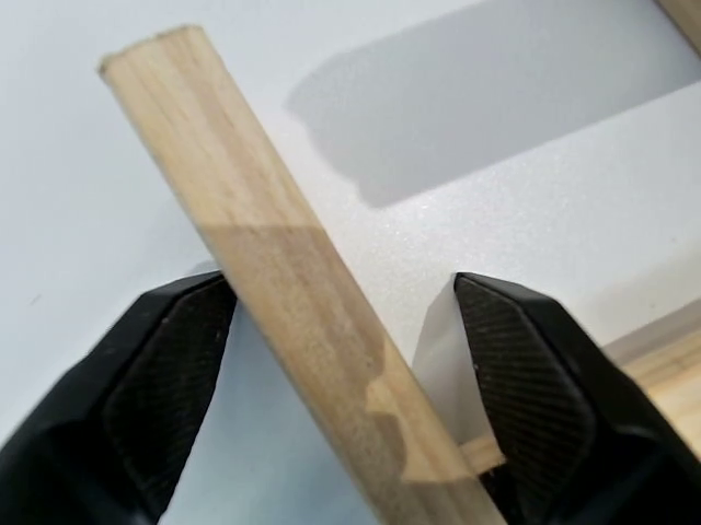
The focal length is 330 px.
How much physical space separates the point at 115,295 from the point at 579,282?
14.4cm

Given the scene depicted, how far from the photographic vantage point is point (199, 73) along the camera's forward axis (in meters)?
0.07

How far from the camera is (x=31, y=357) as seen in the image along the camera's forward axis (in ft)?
0.33

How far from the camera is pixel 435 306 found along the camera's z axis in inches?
4.03

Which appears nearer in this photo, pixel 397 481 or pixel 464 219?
pixel 397 481

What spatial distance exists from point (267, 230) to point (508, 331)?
5.6 centimetres

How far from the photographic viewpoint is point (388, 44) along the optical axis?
110mm

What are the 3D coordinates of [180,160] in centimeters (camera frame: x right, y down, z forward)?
(-3.6, -2.4, 7.2)

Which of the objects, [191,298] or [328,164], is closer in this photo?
[191,298]

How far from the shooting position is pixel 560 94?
0.11 m

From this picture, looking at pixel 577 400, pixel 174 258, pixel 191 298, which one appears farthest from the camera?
pixel 174 258

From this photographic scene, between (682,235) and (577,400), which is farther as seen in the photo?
(682,235)

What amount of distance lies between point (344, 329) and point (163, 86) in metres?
0.07

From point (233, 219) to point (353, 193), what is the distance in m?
0.04

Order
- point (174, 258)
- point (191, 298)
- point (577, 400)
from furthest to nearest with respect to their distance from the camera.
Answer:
point (174, 258), point (191, 298), point (577, 400)

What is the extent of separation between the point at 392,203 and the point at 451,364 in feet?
0.17

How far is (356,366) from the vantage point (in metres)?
0.07

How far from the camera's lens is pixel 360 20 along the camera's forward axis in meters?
0.11

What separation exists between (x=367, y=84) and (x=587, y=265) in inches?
3.59

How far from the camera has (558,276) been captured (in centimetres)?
10.5

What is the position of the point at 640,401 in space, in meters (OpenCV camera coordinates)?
(0.047, 0.021, 0.053)

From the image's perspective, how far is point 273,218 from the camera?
0.07 metres

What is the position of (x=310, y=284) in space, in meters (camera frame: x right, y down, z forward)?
(-0.008, 0.003, 0.069)
